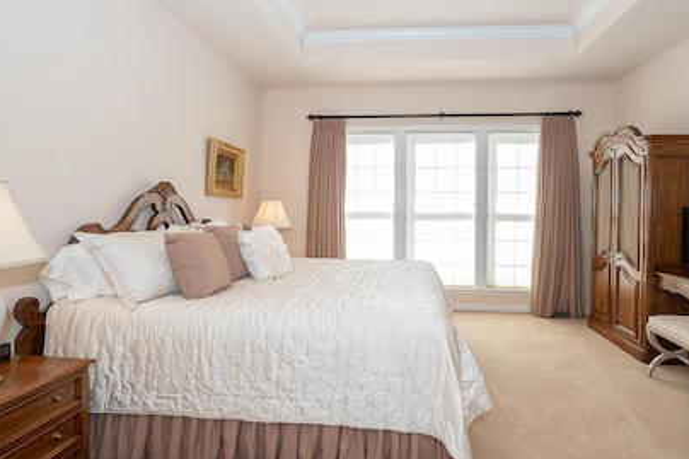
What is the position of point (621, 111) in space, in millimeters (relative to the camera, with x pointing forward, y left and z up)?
(4239, -3043, 1294)

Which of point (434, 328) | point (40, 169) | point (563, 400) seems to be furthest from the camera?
point (563, 400)

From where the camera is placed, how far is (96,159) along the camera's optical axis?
8.25 ft

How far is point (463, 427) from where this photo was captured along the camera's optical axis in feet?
5.55

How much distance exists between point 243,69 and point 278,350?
3425 mm

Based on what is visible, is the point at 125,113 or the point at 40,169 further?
the point at 125,113

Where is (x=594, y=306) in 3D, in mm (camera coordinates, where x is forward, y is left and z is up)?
(4059, -2561, -768)

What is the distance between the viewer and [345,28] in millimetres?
3861

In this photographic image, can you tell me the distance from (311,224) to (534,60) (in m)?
2.92

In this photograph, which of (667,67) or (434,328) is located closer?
(434,328)

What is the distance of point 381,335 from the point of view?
1.80 m

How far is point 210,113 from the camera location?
381 cm

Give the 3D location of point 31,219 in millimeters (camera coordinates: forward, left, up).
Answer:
(2160, 1505, 60)

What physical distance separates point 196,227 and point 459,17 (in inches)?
111

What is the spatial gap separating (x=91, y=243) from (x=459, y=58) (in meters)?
3.32

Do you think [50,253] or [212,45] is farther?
[212,45]

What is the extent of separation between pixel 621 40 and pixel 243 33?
3165 mm

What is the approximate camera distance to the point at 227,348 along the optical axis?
1.89m

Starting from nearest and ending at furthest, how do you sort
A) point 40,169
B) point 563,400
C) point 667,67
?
point 40,169 → point 563,400 → point 667,67

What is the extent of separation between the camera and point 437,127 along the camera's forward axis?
4729 millimetres

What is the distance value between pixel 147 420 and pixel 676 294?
12.1 feet

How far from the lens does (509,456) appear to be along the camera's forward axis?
2.05 m

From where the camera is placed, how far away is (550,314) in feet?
14.6
